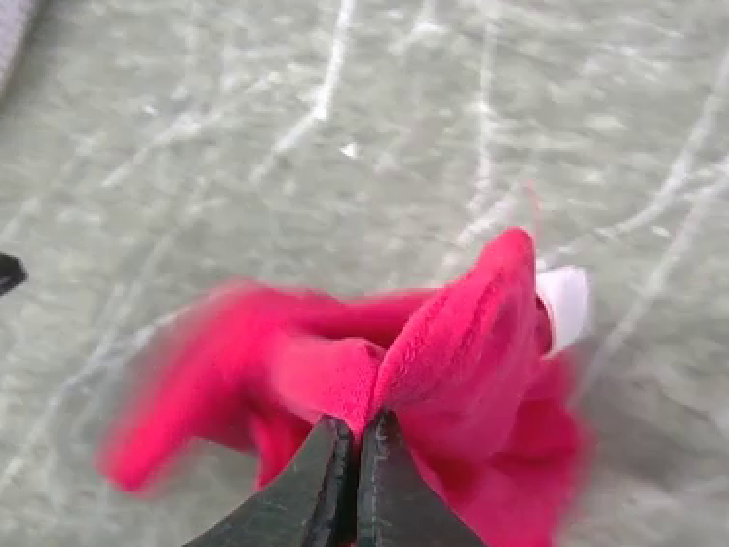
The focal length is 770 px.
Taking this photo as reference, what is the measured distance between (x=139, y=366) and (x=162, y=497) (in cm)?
9.1

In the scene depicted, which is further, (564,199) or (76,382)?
(76,382)

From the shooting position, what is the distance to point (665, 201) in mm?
418

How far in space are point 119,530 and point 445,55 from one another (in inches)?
14.51

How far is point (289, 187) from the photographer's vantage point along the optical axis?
1.697ft

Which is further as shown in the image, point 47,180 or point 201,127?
point 47,180

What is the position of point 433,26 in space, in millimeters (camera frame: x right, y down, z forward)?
(46, -162, 517)

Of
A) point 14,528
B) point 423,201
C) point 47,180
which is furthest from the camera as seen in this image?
point 47,180

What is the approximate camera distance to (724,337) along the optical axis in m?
0.383

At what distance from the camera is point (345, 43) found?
21.24 inches

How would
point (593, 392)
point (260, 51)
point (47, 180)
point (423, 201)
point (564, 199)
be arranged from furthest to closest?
point (47, 180) → point (260, 51) → point (423, 201) → point (564, 199) → point (593, 392)

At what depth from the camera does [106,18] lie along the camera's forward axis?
0.644m

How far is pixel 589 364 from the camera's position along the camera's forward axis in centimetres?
40.3

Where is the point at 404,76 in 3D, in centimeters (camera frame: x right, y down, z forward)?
(2.7, -12.8, 51.2)

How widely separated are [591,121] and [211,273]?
10.22 inches

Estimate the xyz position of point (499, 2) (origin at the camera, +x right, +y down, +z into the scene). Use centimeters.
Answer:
(8.7, -17.4, 50.4)

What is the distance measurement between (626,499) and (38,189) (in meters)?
0.485

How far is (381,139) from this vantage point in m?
0.502

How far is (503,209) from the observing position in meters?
0.453

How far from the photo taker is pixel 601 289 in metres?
0.415

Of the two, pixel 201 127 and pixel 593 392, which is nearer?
pixel 593 392

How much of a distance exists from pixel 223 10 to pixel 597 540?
1.503ft

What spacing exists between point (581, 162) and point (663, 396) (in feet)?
0.469
